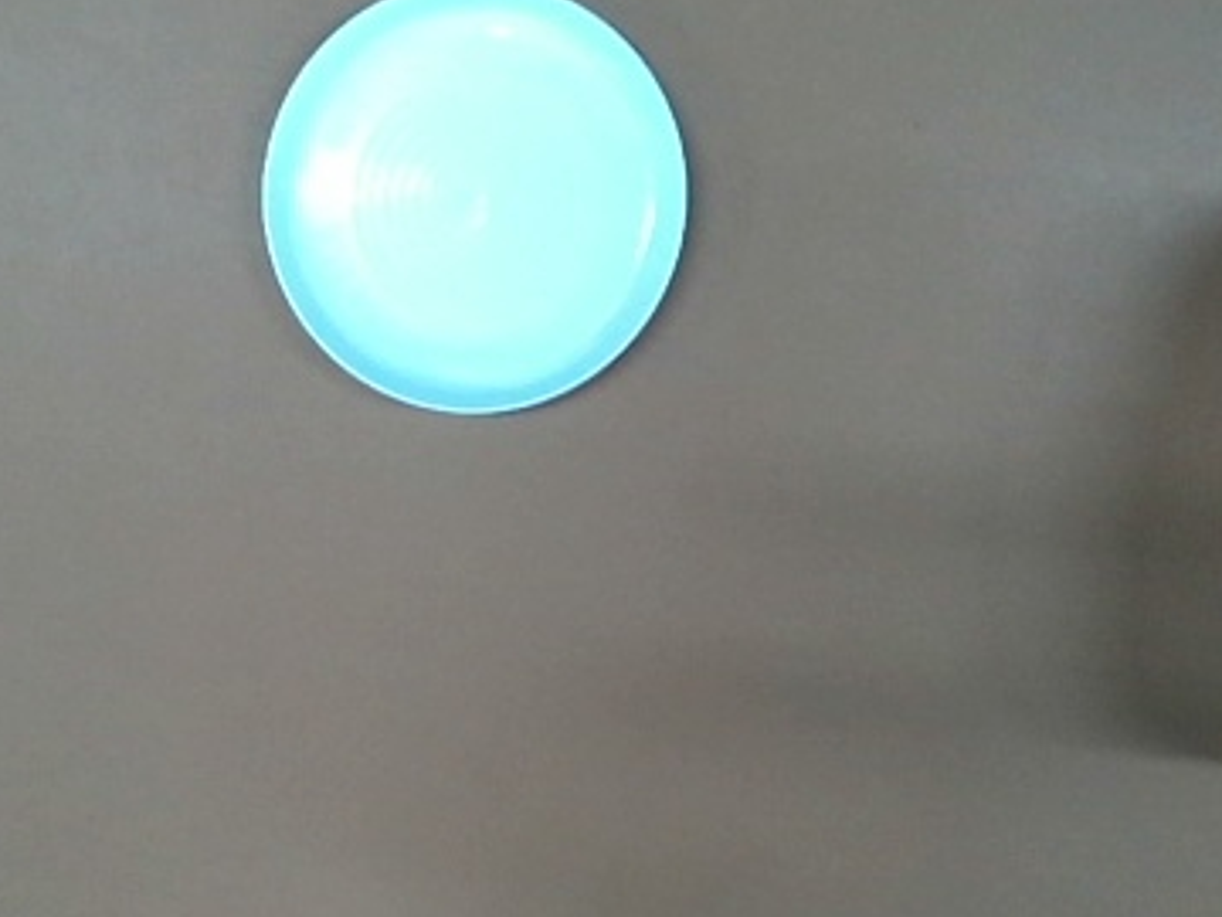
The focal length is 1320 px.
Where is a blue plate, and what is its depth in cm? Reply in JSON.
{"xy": [480, 195], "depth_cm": 58.3}
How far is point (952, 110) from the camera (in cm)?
57.5
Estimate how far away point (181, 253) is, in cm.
60.5
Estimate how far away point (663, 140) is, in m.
0.568
